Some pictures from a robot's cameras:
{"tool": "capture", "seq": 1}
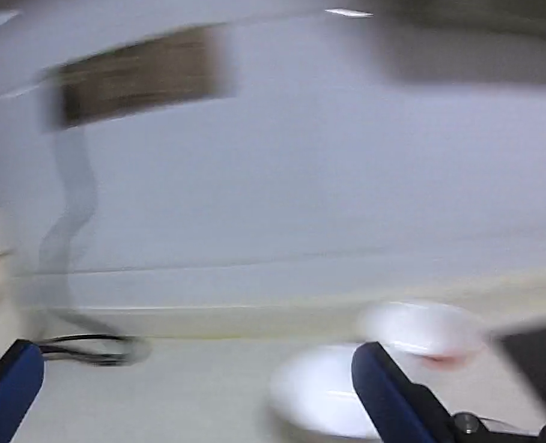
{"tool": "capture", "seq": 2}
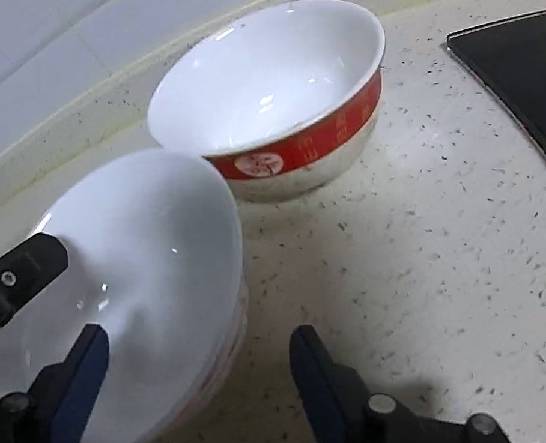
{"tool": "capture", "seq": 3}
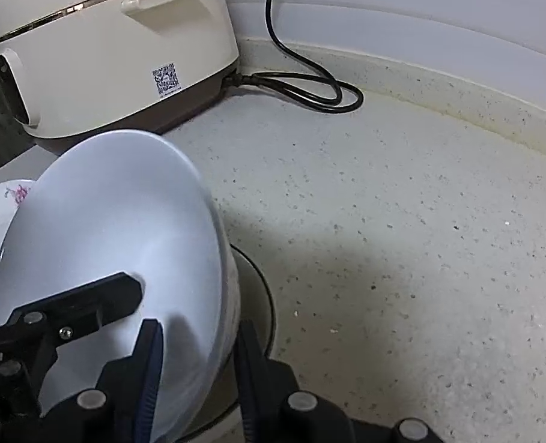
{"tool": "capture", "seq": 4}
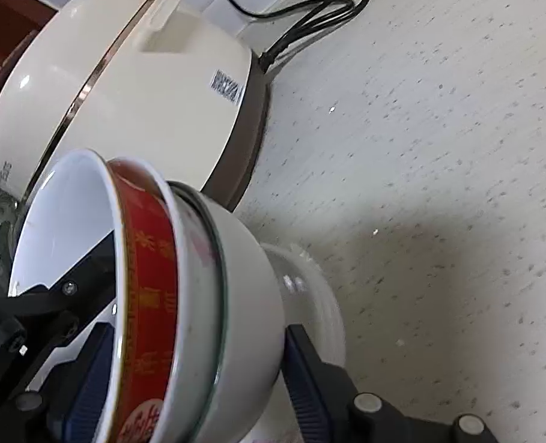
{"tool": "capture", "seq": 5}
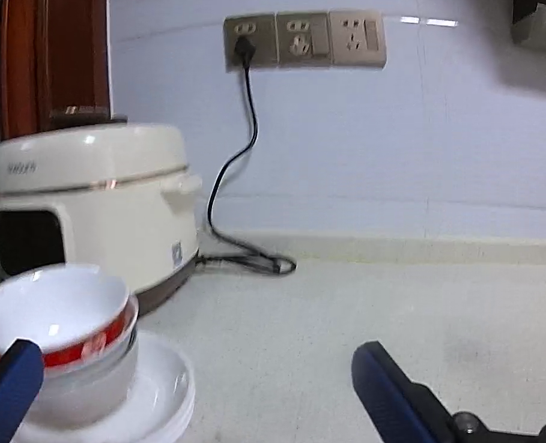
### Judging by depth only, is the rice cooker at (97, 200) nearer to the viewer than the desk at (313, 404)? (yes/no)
no

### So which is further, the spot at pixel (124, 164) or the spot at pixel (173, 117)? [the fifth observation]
the spot at pixel (173, 117)

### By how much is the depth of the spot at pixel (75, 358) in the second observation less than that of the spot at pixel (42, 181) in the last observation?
0.222m

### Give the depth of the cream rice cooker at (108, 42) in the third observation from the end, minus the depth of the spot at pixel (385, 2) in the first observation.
-0.133m

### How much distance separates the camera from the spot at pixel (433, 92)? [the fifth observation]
0.514m

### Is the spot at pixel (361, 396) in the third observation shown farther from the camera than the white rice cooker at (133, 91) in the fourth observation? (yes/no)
no

